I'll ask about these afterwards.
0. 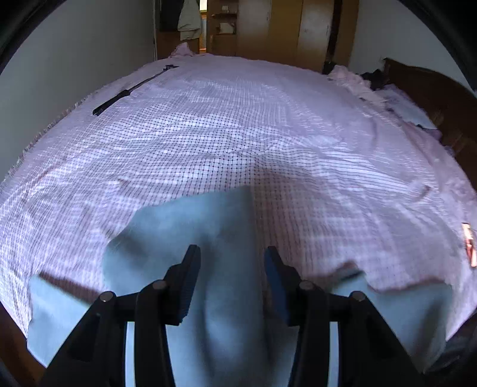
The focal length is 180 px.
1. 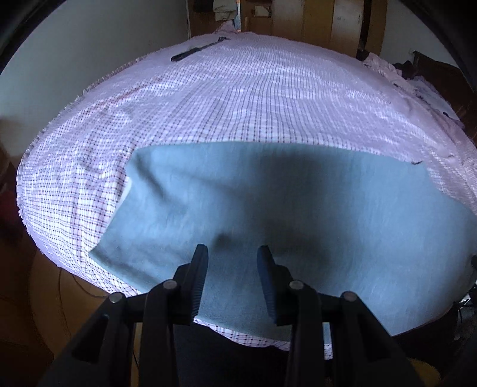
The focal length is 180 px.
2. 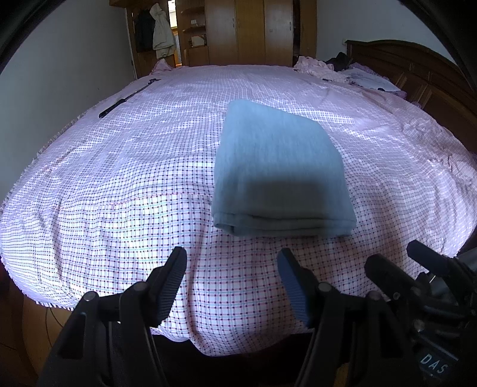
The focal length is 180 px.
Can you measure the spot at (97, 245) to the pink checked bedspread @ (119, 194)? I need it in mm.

78 mm

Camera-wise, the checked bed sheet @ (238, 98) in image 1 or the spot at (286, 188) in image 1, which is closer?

the spot at (286, 188) in image 1

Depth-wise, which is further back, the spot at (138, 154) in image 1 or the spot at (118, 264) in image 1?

the spot at (138, 154) in image 1

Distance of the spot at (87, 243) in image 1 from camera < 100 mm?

no

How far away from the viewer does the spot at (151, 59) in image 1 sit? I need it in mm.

456 mm

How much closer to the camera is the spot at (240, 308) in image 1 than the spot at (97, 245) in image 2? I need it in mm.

65 mm

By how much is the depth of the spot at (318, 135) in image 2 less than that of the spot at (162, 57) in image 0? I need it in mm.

2010 mm

